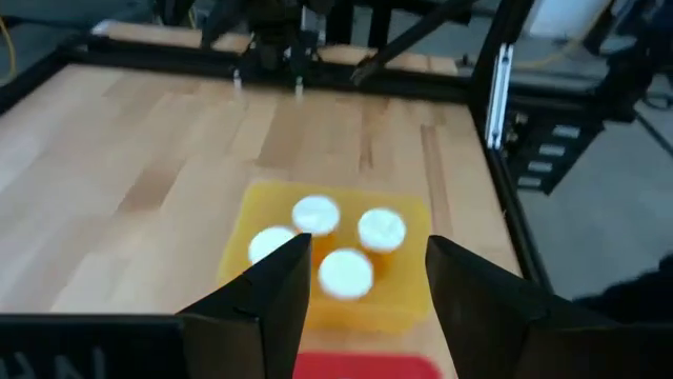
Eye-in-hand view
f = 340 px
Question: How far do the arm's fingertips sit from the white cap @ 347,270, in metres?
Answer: around 0.186 m

